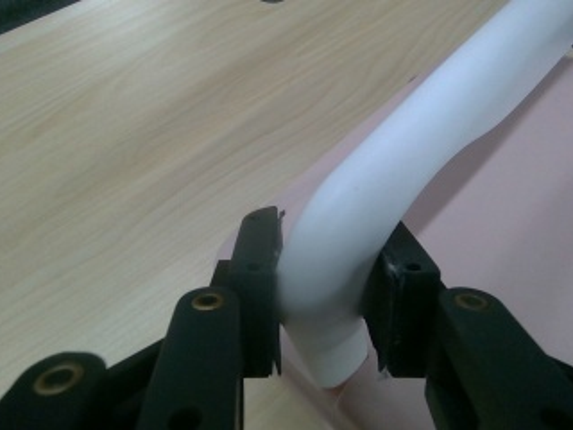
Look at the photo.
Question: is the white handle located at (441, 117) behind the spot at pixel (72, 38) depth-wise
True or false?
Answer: False

